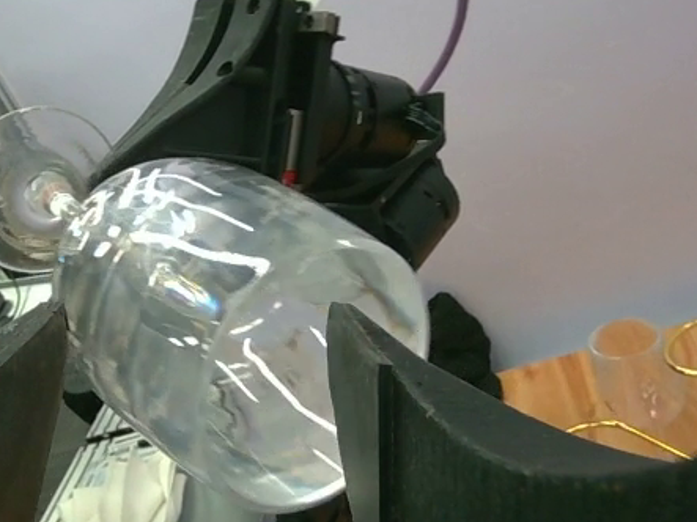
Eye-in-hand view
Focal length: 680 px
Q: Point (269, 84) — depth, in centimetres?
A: 29.9 cm or so.
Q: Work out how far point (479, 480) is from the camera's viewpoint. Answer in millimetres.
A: About 66 mm from the camera.
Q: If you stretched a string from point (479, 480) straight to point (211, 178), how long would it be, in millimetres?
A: ~140 mm
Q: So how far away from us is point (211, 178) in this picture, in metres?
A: Close to 0.189 m.
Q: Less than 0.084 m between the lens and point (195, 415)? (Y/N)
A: N
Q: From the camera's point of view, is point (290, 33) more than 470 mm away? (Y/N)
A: N
